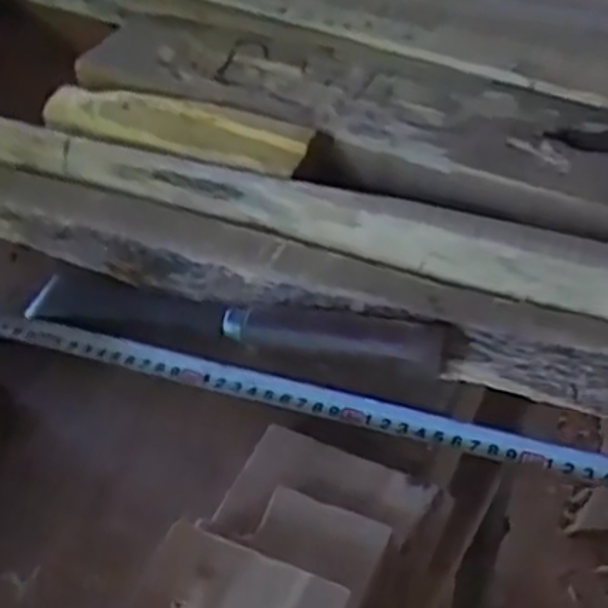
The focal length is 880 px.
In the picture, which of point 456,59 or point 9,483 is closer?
point 9,483

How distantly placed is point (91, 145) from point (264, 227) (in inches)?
5.74

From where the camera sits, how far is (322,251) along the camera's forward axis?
54.4cm

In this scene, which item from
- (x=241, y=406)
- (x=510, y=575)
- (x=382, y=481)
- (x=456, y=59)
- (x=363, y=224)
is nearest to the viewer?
(x=382, y=481)

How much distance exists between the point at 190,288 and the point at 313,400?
0.384 ft

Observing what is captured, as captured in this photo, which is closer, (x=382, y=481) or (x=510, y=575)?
(x=382, y=481)

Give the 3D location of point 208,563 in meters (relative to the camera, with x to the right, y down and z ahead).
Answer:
(-0.041, 0.112, 0.370)

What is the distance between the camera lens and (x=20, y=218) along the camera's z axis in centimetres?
60.1

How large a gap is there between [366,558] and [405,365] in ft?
0.396

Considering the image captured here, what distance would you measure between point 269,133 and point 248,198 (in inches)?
2.30

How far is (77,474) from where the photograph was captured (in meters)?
0.469

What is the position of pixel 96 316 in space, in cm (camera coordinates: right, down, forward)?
(-12.9, 0.8, 54.4)

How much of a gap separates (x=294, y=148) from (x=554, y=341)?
219 mm

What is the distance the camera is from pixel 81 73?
2.271 feet

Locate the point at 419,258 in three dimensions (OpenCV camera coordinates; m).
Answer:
(0.069, -0.027, 0.530)

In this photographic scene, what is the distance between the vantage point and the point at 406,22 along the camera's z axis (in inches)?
26.42

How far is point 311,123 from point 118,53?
0.170 m

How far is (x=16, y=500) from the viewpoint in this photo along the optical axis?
1.531 ft

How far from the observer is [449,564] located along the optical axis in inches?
19.82

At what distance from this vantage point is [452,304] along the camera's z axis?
502 mm

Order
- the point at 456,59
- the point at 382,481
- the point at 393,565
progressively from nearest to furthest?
the point at 393,565 < the point at 382,481 < the point at 456,59

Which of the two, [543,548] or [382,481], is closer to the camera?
[382,481]

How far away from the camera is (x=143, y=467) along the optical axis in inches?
18.34
